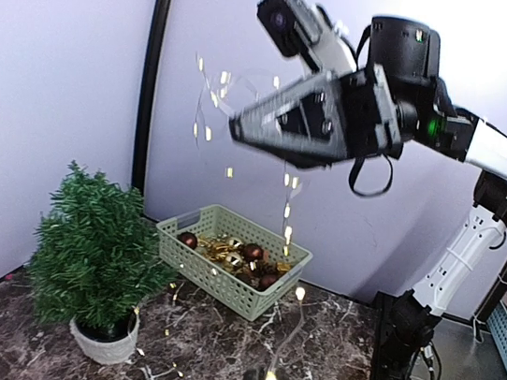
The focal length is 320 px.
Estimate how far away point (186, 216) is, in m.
0.74
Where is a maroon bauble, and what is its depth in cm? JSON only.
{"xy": [253, 252], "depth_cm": 74.4}
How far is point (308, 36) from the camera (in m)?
0.22
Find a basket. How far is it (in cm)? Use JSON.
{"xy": [211, 221], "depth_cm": 82.3}
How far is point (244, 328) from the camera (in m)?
0.57
